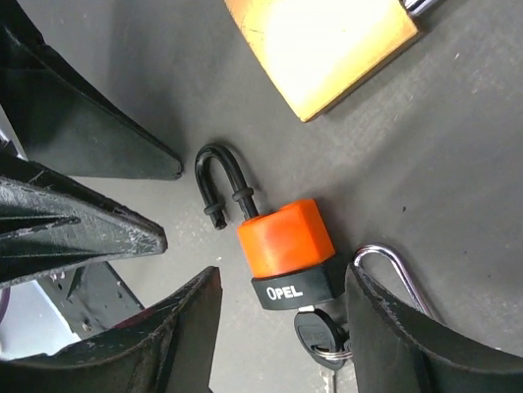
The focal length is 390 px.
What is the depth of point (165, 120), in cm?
20.3
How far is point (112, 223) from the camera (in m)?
0.15
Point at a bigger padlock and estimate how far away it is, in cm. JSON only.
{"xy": [319, 35], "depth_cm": 12.6}
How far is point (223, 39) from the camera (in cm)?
16.7
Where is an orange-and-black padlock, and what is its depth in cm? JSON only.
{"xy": [295, 262], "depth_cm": 15.9}
